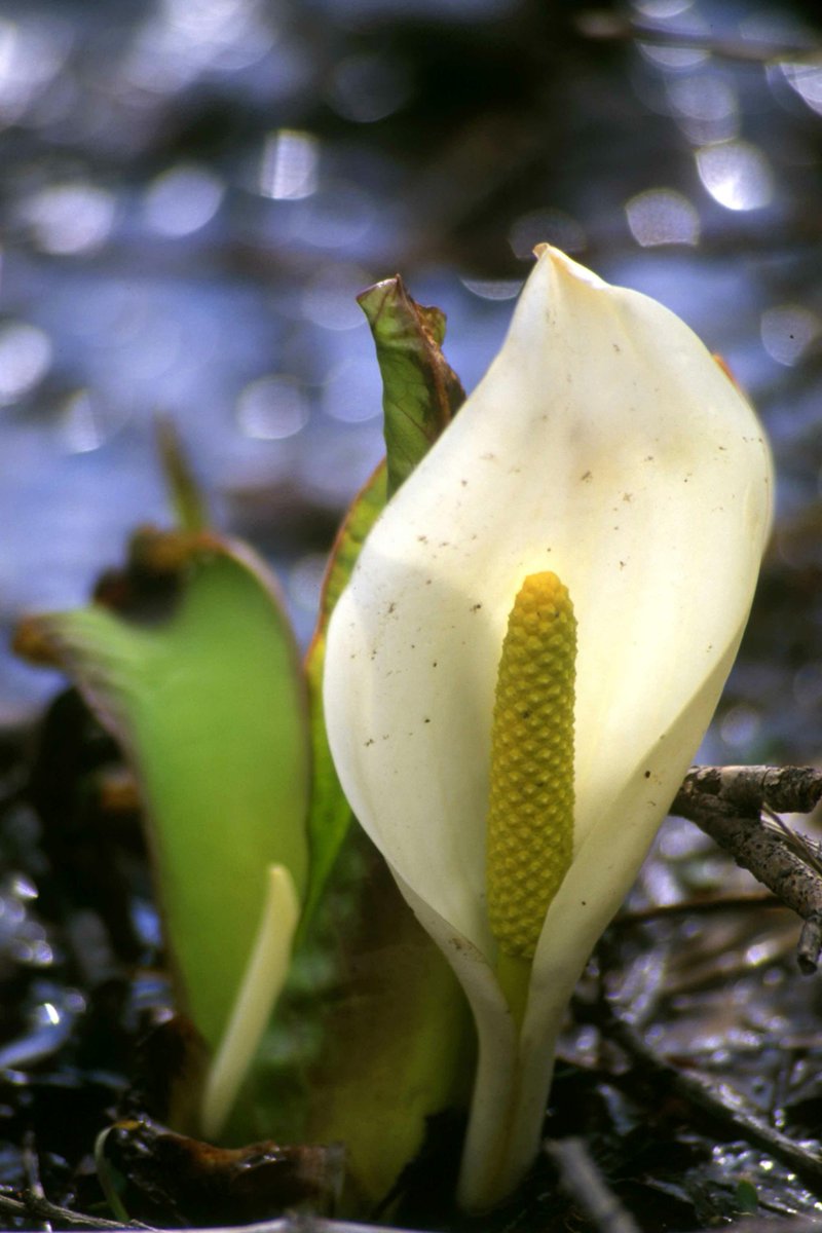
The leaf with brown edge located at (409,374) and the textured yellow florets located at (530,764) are 0.069 m apart.
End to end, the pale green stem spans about 0.049 m.
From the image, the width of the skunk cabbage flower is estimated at 0.063 m.
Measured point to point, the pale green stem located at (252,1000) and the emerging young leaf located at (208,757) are 0.057 m apart.
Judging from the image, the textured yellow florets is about 0.062 m long.
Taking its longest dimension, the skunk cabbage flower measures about 0.152 m.
